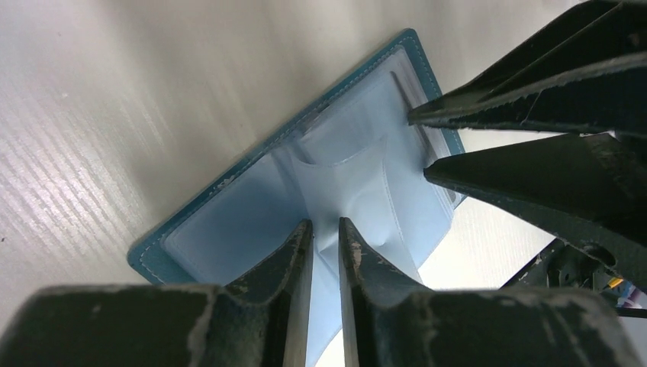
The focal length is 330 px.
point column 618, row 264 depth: 0.101 m
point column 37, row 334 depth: 0.031 m
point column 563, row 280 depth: 0.272 m
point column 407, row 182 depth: 0.173 m
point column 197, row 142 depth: 0.126 m
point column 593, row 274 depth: 0.297 m
